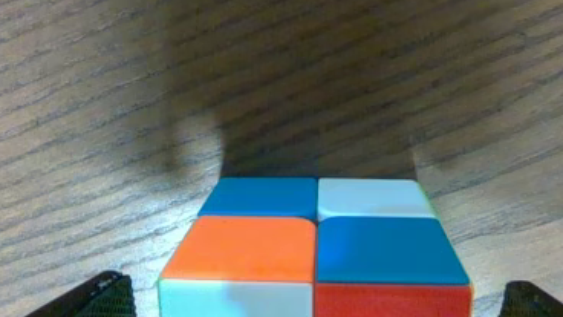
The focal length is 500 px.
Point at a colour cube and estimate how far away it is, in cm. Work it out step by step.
Location: (315, 313)
Opposite edges: (159, 293), (471, 296)
Size in pixels = √((471 - 159)² + (296 - 293)²) = 312 px
Actual size ≈ 4.7 cm
Distance from the camera = focal length · actual size / size in pixels = 500 · 4.7 / 312 = 7.5 cm
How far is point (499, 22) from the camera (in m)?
0.115
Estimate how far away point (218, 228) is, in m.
0.091
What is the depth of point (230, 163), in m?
0.124
